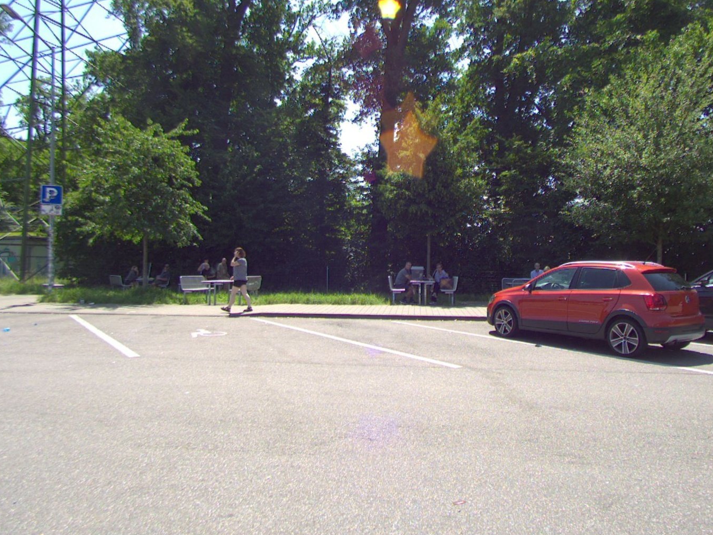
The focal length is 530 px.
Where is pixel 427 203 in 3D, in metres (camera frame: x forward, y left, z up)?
(17.53, -2.39, 2.05)

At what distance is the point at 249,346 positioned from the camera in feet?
28.9

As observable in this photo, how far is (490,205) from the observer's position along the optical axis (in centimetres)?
2873

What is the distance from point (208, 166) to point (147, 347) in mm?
24682

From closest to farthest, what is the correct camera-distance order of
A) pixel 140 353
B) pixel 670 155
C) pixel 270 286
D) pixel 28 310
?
pixel 140 353, pixel 28 310, pixel 670 155, pixel 270 286

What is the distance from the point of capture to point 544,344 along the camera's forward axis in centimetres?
927

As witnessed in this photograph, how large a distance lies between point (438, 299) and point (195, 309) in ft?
26.5

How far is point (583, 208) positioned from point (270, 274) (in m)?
17.0

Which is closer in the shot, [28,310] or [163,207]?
[28,310]

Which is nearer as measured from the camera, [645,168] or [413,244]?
[645,168]

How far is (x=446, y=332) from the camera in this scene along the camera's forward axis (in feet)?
34.9

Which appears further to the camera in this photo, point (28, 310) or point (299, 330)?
point (28, 310)

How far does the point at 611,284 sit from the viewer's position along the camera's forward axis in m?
8.71

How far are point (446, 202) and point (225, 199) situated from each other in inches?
482

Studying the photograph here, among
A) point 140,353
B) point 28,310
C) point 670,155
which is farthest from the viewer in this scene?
point 670,155

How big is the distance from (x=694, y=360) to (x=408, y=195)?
1140 cm

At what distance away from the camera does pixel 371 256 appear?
27.5 meters

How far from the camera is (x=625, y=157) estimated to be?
16.6 m

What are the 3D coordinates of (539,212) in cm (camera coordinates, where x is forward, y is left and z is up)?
(2456, -866, 250)

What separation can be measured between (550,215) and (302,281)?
1333 centimetres

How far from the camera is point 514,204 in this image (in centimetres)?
2611

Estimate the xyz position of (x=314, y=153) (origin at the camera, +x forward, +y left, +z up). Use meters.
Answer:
(28.25, 2.23, 5.90)

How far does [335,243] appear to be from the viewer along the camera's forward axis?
29.6 meters
